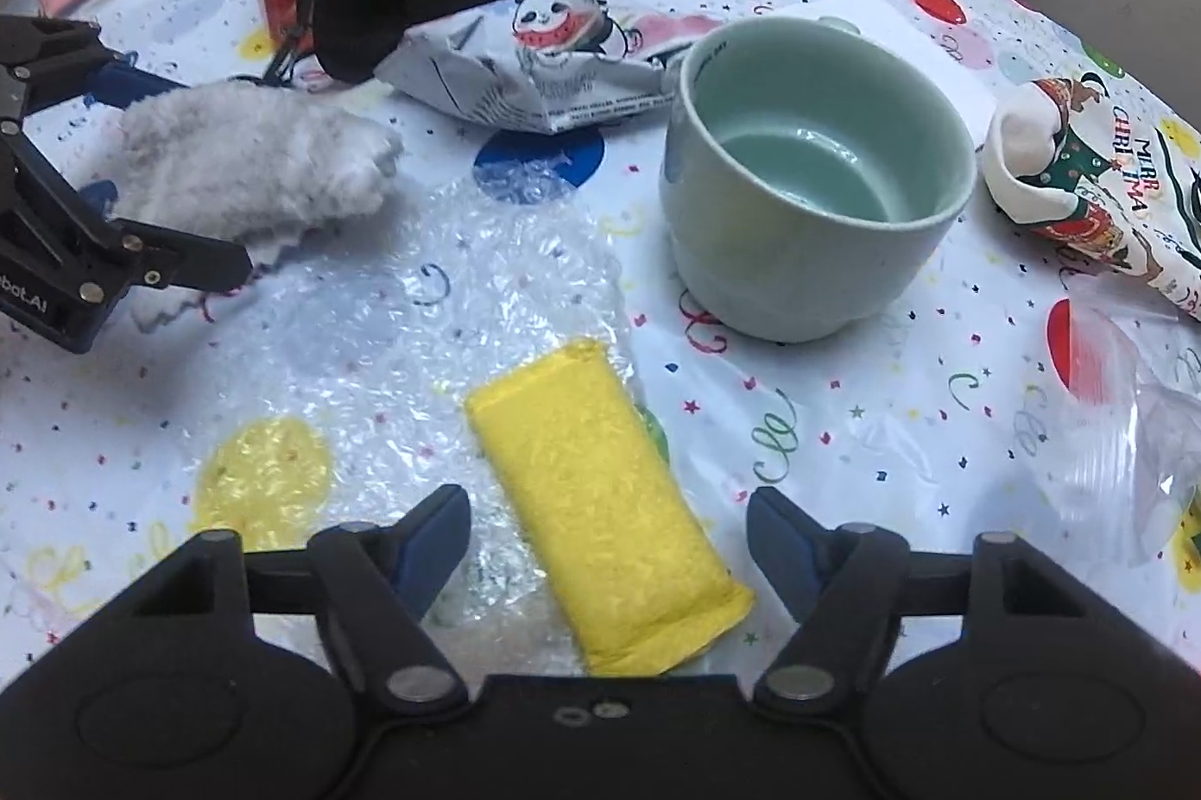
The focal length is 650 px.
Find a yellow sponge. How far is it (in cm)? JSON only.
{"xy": [606, 503], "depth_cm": 15.7}
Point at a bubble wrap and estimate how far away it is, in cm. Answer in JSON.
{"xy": [489, 296], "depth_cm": 21.2}
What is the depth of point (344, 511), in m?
0.173
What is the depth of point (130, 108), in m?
0.195
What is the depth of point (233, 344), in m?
0.196
